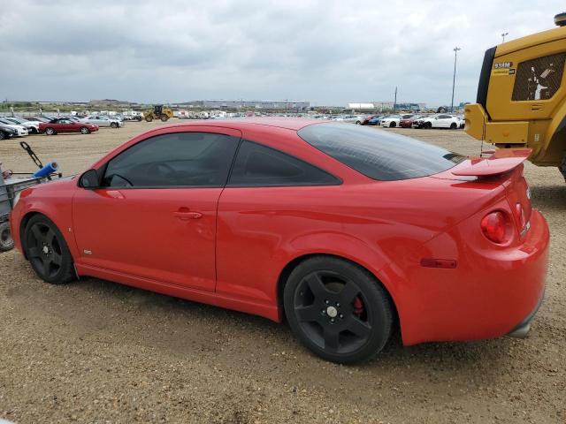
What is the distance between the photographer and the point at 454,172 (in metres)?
2.48

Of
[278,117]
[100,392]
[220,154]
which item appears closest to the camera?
[100,392]

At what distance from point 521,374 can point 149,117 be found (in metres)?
66.2

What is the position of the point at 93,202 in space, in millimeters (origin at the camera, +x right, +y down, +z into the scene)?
(-1534, -75, 3447)

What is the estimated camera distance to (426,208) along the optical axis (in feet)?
7.39

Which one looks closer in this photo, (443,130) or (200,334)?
(200,334)

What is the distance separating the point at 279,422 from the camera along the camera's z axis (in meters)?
2.21

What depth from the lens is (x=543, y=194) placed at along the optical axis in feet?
25.1

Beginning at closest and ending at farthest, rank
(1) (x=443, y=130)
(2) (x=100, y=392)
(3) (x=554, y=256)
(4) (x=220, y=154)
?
(2) (x=100, y=392) → (4) (x=220, y=154) → (3) (x=554, y=256) → (1) (x=443, y=130)

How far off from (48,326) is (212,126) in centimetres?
197

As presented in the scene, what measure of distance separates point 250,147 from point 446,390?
1911 millimetres

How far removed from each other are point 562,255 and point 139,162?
4.25 m

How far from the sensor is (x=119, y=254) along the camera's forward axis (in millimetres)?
3402

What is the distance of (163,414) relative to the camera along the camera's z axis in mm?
2287

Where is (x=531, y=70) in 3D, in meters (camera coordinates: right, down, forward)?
(3.83, -2.19, 6.58)

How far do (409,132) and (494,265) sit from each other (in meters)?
32.5

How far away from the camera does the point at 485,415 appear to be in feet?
7.27

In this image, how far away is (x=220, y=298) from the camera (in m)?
2.98

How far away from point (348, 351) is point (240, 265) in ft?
2.83

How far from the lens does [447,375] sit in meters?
2.55

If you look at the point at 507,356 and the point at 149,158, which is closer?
the point at 507,356

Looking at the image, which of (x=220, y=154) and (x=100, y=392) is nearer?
(x=100, y=392)

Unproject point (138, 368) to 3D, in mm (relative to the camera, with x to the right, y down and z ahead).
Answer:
(-911, 989, 2686)
